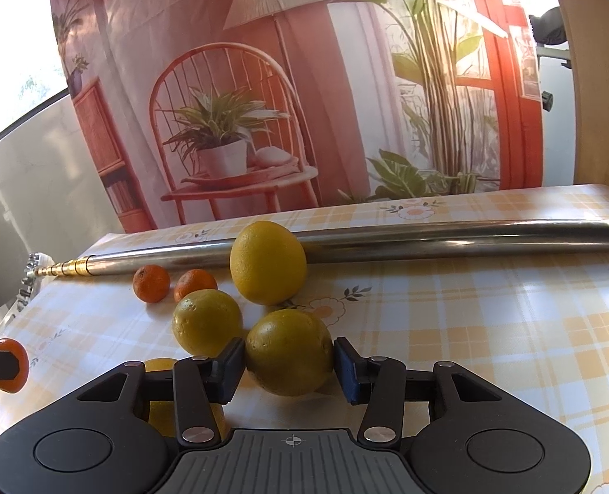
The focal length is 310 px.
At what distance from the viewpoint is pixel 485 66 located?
41.9cm

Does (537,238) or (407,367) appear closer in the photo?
(407,367)

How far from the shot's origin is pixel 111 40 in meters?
0.572

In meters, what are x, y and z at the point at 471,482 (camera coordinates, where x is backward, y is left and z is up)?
(-0.037, -0.031, -0.041)

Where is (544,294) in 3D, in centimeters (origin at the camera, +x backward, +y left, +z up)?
(-16.2, -16.4, -2.8)

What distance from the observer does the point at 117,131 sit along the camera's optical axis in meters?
0.731

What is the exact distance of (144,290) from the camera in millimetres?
259

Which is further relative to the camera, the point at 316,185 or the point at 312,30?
the point at 316,185

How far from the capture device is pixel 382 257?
0.763 feet

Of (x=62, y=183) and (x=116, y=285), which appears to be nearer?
(x=116, y=285)

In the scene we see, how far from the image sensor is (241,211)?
0.771m

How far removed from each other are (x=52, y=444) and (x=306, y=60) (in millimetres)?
640

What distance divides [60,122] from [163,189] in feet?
2.175

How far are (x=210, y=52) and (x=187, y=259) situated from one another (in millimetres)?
525

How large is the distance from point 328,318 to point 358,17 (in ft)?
1.777

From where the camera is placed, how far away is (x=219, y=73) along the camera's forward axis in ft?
1.913

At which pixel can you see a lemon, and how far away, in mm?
(288, 351), 120 mm

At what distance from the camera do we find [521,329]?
14.7 cm
